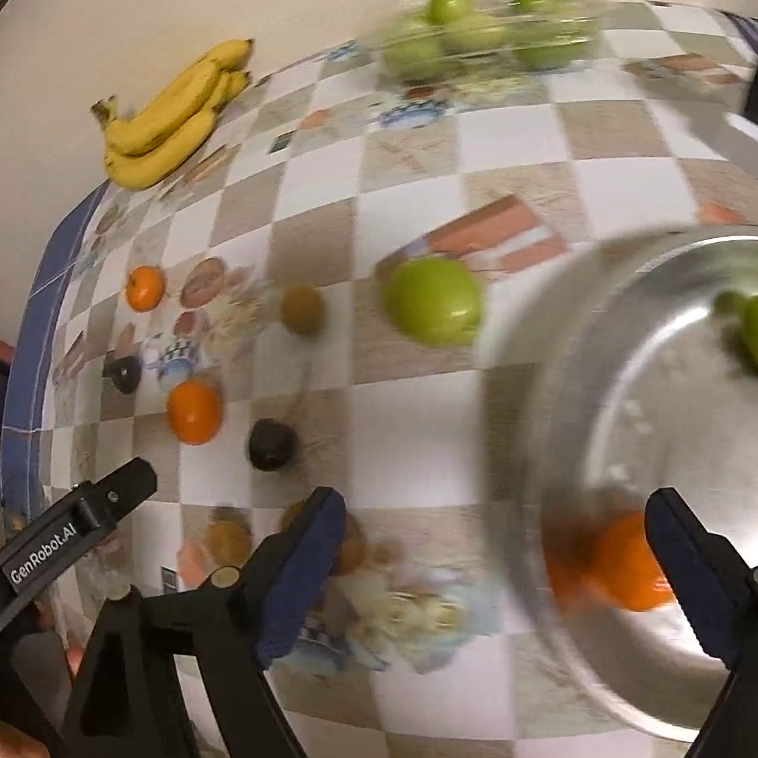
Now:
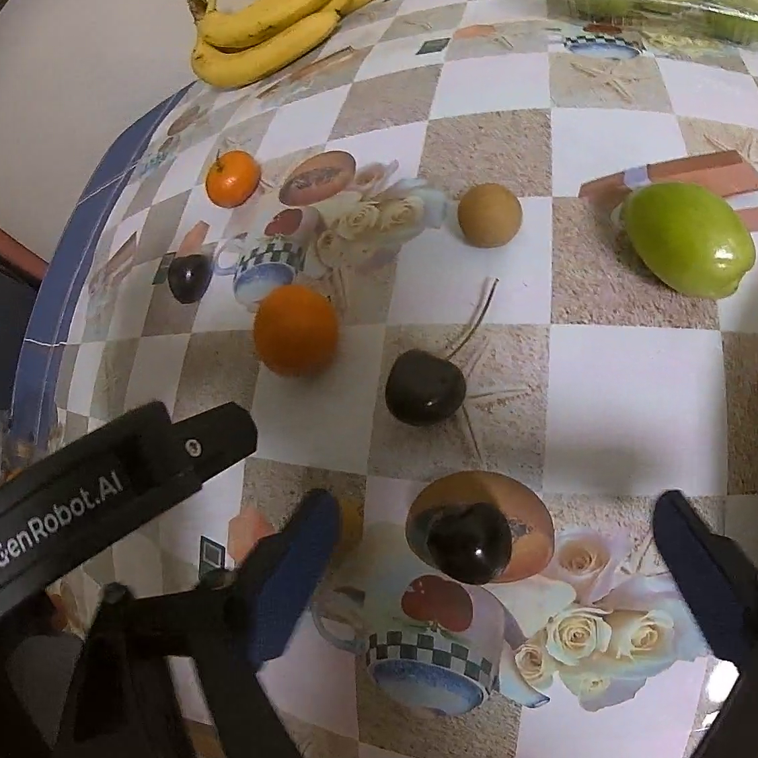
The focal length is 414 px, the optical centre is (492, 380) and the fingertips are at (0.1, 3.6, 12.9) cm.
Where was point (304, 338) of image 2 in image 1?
[198, 416]
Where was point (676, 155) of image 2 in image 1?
[455, 215]
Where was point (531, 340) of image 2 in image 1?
[337, 400]
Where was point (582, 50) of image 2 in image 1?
[394, 123]
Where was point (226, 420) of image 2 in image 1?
[133, 473]
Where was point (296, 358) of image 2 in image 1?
[197, 431]
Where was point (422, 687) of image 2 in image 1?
[306, 657]
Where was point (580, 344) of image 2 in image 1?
[369, 397]
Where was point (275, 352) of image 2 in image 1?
[182, 427]
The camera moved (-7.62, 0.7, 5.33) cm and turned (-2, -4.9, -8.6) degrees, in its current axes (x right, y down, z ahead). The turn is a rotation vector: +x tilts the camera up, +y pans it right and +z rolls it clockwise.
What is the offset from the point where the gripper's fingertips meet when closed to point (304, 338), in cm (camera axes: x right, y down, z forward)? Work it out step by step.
Same point in image 1: (198, 416)
Lens distortion: too large to triangulate
Estimated depth ≈ 14.3 cm
Right of the camera ≈ -7.1 cm
Down from the camera ≈ -1.6 cm
Offset = (right, down, depth) − fingertips = (-7.1, -1.6, 14.3) − (0.1, 3.6, 12.9) = (-7.2, -5.2, 1.4) cm
Would closing now pinch that exact spot? no
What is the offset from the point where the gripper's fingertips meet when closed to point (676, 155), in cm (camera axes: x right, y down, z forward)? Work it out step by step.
Same point in image 1: (455, 215)
Lens distortion: too large to triangulate
Estimated depth ≈ 16.2 cm
Right of the camera ≈ 8.8 cm
Down from the camera ≈ -10.8 cm
Offset = (right, down, depth) − fingertips = (8.8, -10.8, 16.2) − (0.1, 3.6, 12.9) = (8.7, -14.4, 3.3) cm
Would closing now pinch that exact spot? no
